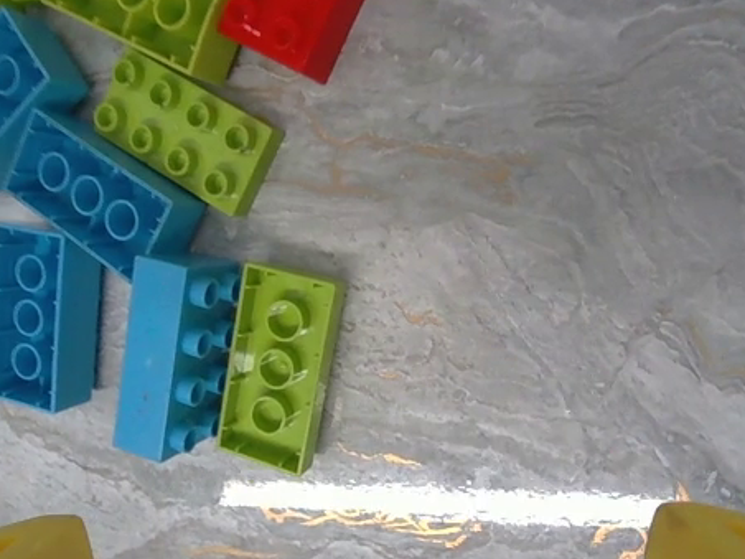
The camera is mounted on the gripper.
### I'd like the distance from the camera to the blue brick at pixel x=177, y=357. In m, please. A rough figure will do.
About 0.20 metres.

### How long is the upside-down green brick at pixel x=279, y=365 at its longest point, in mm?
Estimated 65 millimetres.

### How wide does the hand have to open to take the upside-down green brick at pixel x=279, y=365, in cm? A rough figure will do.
My estimate is 3 centimetres.

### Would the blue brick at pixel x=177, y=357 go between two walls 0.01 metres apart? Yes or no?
No

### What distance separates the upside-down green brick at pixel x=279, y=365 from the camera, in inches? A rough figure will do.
About 8 inches from the camera.

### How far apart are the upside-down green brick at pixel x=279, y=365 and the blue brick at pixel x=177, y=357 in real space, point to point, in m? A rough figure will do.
Best guess: 0.03 metres.

